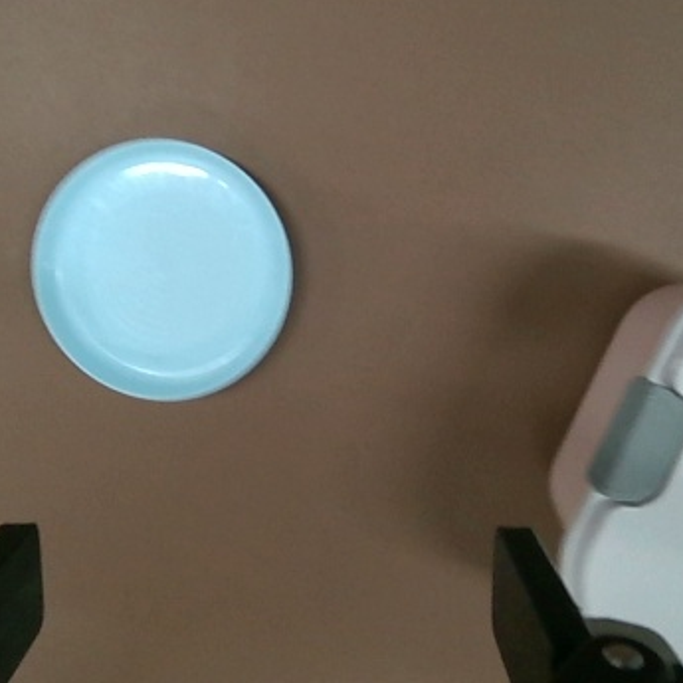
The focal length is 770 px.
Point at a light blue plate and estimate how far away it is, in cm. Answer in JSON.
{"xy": [161, 252], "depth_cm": 55.6}
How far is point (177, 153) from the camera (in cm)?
54.1
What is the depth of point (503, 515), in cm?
57.0
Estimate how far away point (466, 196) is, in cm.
54.6
